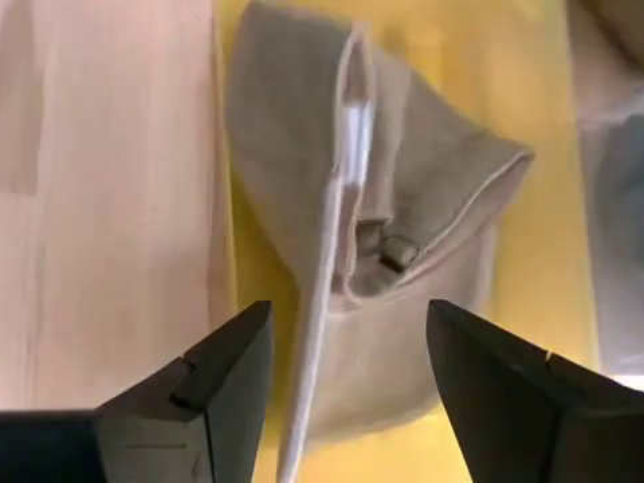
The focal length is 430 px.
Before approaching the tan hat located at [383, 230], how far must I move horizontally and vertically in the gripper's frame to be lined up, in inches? The in-plane displacement from the gripper axis to the tan hat located at [383, 230] amounts to 1.0 in right and 0.8 in down.
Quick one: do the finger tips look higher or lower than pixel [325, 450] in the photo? The finger tips are higher in the photo.
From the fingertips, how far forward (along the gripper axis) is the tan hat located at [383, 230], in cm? The remaining forward travel before the fingers are even with the tan hat located at [383, 230] is 12.9 cm.
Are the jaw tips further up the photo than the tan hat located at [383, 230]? No.
